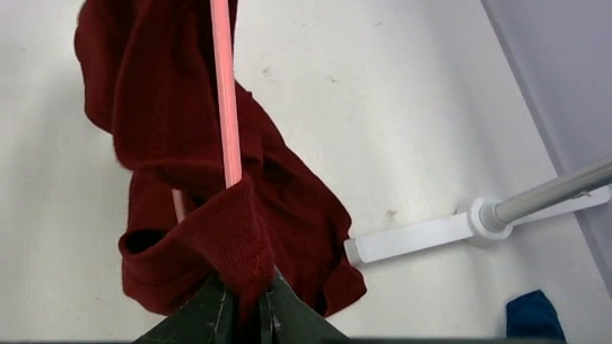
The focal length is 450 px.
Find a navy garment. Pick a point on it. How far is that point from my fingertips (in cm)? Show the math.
Where the fingertips would meet: at (246, 270), depth ≈ 14.9 cm
Navy garment: at (533, 317), depth ≈ 48.2 cm
Forward = object depth - fingertip depth = 48.2 - 14.9 = 33.3 cm
Right of the fingertips ≈ 31.4 cm
Down from the fingertips ≈ 9.9 cm
Straight-line distance = sqrt(forward^2 + right^2 + down^2) = sqrt(33.3^2 + 31.4^2 + 9.9^2) = 46.8 cm
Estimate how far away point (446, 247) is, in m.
0.519
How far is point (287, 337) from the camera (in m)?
0.082
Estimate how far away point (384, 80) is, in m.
0.597
